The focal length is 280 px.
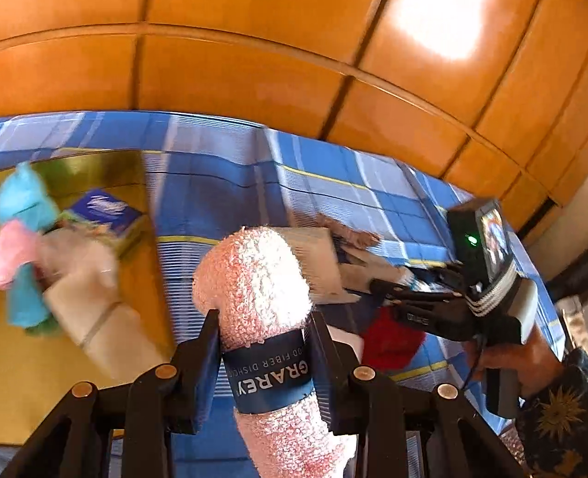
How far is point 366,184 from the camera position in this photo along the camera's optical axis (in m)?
0.487

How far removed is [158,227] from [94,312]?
0.466 ft

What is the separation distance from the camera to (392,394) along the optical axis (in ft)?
0.229

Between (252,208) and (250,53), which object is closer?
(252,208)

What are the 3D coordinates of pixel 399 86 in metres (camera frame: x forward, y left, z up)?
(0.490, -0.221, 0.307)

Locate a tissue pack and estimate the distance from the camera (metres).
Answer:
[105, 214], 0.219 metres

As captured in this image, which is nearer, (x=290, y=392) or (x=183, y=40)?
(x=290, y=392)

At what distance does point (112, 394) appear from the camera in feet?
0.204

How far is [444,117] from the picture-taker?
561mm

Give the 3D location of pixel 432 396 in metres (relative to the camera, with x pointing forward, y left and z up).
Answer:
(0.068, -0.043, -0.046)

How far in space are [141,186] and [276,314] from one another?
9.69 inches

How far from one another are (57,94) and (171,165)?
0.321 meters

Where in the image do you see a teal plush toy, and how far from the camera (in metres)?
[24,202], 0.158 metres

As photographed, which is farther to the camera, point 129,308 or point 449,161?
point 449,161

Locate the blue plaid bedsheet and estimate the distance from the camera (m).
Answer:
[220, 179], 0.350 m

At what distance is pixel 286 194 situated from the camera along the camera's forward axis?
373 mm

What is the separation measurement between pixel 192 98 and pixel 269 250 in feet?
1.434

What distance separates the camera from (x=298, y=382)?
0.103 metres

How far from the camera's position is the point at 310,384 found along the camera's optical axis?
106 mm

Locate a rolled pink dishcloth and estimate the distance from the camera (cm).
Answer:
(266,323), 10.7 cm

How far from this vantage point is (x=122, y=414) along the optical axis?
5.7 centimetres
